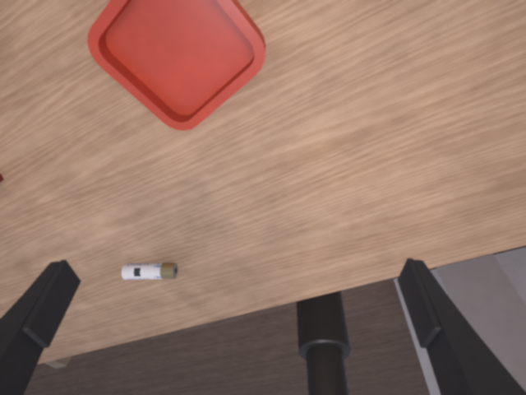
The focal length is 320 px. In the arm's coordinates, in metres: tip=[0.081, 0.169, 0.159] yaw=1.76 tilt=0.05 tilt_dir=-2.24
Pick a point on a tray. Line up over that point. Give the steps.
Tray: at (177, 53)
Where the gripper would land: (262, 61)
Gap right in the picture ≈ -0.069 m
Gap up in the picture ≈ 0.002 m
Picture right, in the arm's axes = (cos(yaw), sin(yaw)) = (cos(1.76), sin(1.76)) = (-0.188, 0.982)
Picture up, in the arm's axes = (-sin(yaw), cos(yaw)) = (-0.982, -0.188)
Move = gap right × picture right + gap up × picture up = -0.069 × (-0.188, 0.982) + 0.002 × (-0.982, -0.188) = (0.011, -0.068) m
Target = tip + move = (0.081, 0.169) + (0.011, -0.068) = (0.092, 0.101) m
Length of the move = √(0.011² + (-0.068)²) = 0.069 m
Lined up already (within 0.02 m)? 0.069 ≥ 0.02, so no
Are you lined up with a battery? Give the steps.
Battery: at (149, 271)
Where the gripper would land: (262, 61)
Gap right in the picture ≈ -0.153 m
Gap up in the picture ≈ -0.267 m
Picture right, in the arm's axes = (cos(yaw), sin(yaw)) = (cos(1.76), sin(1.76)) = (-0.188, 0.982)
Picture up, in the arm's axes = (-sin(yaw), cos(yaw)) = (-0.982, -0.188)
Move = gap right × picture right + gap up × picture up = -0.153 × (-0.188, 0.982) + (-0.267) × (-0.982, -0.188) = (0.291, -0.100) m
Target = tip + move = (0.081, 0.169) + (0.291, -0.100) = (0.372, 0.069) m
Length of the move = √(0.291² + (-0.100)²) = 0.308 m
Lined up (within 0.02 m)? 0.308 ≥ 0.02, so no
